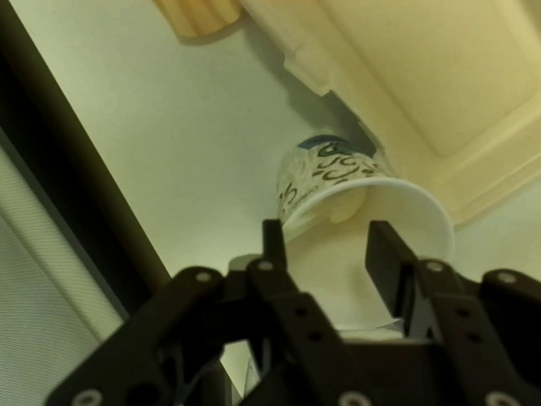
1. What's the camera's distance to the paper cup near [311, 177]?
217 mm
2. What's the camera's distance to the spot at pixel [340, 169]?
211 mm
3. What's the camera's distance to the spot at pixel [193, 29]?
244 mm
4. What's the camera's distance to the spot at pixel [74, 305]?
333 mm
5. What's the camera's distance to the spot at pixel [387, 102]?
280 mm
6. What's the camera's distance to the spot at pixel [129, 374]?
82 mm
